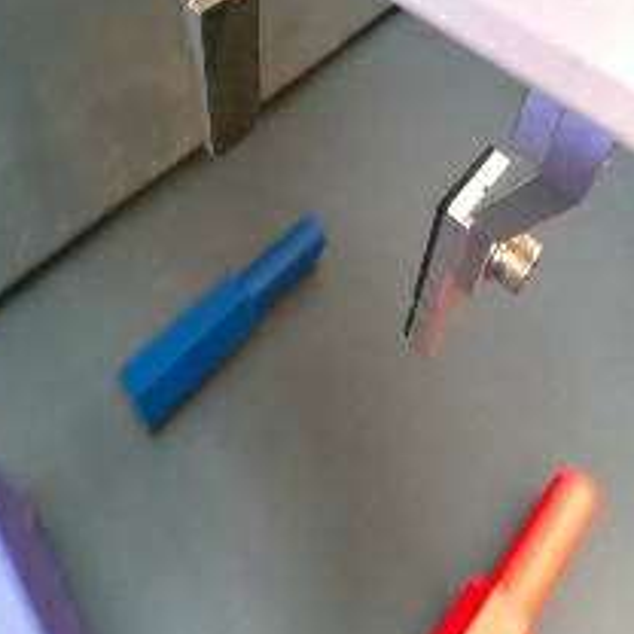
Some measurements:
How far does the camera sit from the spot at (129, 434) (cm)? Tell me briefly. The spot at (129, 434) lies at roughly 18.6 centimetres from the camera.
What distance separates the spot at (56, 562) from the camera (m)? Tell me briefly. The spot at (56, 562) appears at a camera distance of 0.162 metres.
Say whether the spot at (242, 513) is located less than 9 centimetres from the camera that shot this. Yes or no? No.
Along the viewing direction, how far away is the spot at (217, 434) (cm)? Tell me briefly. From the lens, the spot at (217, 434) is about 18.8 centimetres away.
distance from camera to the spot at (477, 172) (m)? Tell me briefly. Seen from the camera, the spot at (477, 172) lies at a depth of 0.114 metres.
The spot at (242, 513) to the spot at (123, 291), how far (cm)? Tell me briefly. Straight-line distance, the spot at (242, 513) to the spot at (123, 291): 10.1 centimetres.
